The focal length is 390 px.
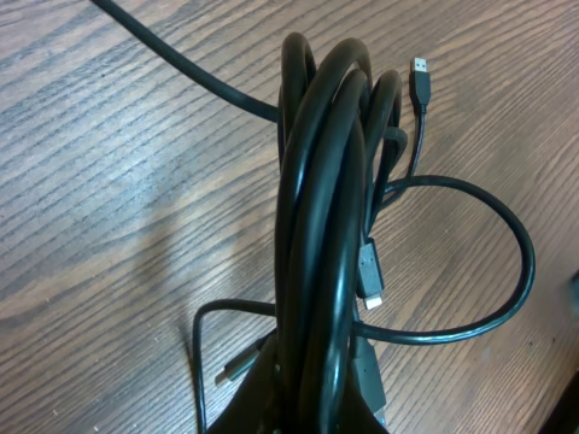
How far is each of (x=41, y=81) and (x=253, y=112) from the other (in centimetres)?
11.9

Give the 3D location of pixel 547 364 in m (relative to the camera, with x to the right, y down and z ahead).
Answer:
(0.255, 0.146, 0.374)

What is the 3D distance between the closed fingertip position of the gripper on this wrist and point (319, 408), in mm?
35

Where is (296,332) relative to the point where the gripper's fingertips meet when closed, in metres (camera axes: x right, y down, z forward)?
(-0.002, -0.016, -0.033)

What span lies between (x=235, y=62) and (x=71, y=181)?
0.415 feet

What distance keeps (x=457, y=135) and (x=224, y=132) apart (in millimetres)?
213

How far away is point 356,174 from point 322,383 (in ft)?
0.11

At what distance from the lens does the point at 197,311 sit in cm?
24.1

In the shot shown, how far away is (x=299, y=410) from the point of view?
0.205 ft

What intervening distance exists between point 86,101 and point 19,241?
8.3cm

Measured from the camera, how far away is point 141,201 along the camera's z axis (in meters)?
0.23

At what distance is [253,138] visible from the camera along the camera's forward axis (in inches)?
10.40

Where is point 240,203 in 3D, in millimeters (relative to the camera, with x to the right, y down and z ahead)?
(-31, -9, 257)

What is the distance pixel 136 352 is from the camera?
226 mm

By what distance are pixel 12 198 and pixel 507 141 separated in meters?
0.40

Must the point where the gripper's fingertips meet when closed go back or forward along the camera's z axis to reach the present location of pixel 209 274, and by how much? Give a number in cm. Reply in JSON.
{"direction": "forward", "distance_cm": 15.1}

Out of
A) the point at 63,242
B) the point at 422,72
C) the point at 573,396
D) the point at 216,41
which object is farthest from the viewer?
the point at 573,396

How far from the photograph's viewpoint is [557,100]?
412mm

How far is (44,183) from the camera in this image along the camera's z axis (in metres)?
0.21

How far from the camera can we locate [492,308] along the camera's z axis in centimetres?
34.8

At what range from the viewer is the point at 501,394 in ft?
1.13

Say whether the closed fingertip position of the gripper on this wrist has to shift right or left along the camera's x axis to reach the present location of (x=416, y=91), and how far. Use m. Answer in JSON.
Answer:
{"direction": "right", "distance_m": 0.104}

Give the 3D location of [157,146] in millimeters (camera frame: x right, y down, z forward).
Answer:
(-79, -42, 238)

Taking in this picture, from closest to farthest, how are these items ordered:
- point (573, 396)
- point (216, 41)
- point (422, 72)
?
point (216, 41) < point (422, 72) < point (573, 396)

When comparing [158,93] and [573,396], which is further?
[573,396]

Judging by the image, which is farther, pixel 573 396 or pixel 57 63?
pixel 573 396

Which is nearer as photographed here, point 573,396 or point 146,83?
point 146,83
